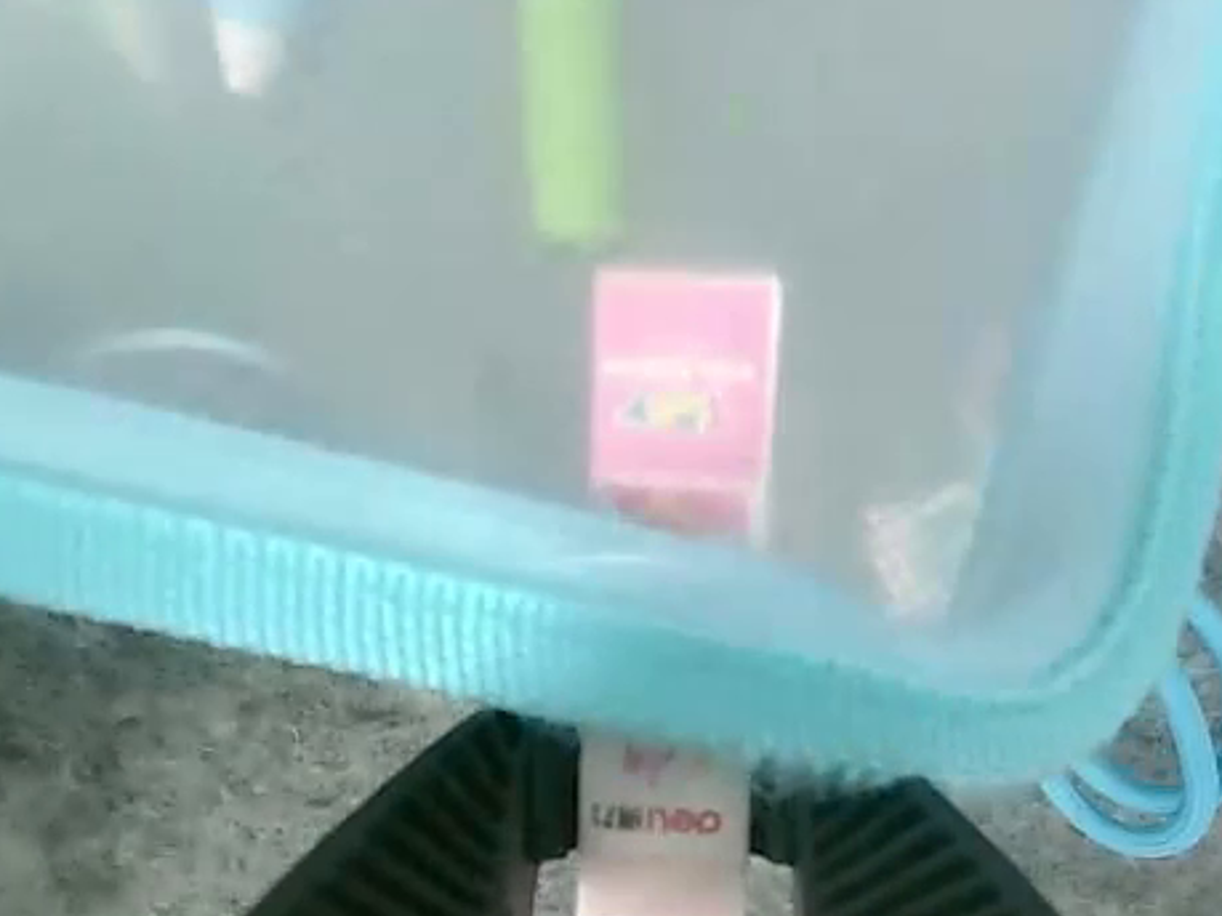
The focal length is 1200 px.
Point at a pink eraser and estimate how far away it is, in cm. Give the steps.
Pixel: (664, 864)
Endpoints: (578, 829), (748, 836)
Apparent span = √((748 - 578)² + (836 - 829)²) = 170 px
Real span ≈ 1.7 cm
Depth = focal length · real span / apparent span = 1200 · 1.7 / 170 = 12.0 cm
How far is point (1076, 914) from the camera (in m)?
0.241
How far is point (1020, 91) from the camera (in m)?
0.175
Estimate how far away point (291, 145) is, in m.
0.163
